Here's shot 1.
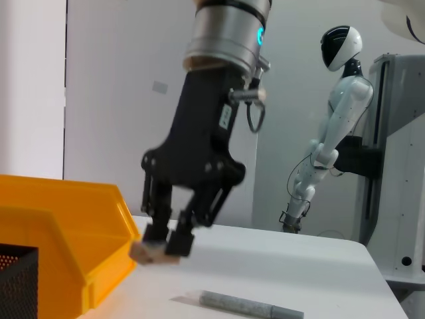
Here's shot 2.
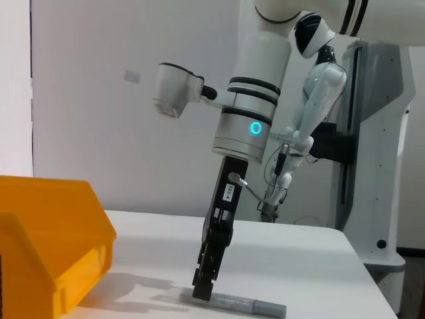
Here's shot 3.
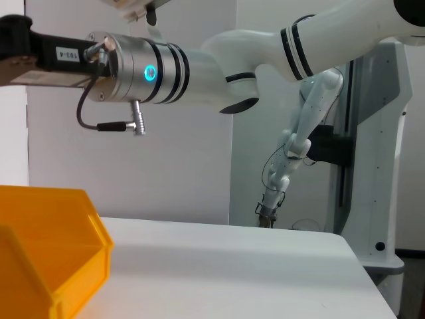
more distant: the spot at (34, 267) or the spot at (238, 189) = the spot at (238, 189)
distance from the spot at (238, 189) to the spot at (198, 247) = 173.7 centimeters
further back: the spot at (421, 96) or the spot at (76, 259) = the spot at (421, 96)
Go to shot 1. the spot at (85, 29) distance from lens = 82.1 centimeters
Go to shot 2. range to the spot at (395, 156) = 176.5 centimeters
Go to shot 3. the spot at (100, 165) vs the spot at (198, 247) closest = the spot at (198, 247)
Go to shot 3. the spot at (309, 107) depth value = 184.0 centimeters
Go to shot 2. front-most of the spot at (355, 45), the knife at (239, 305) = the knife at (239, 305)
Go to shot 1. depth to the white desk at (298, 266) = 57.3 centimeters
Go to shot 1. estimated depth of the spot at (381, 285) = 52.6 centimeters
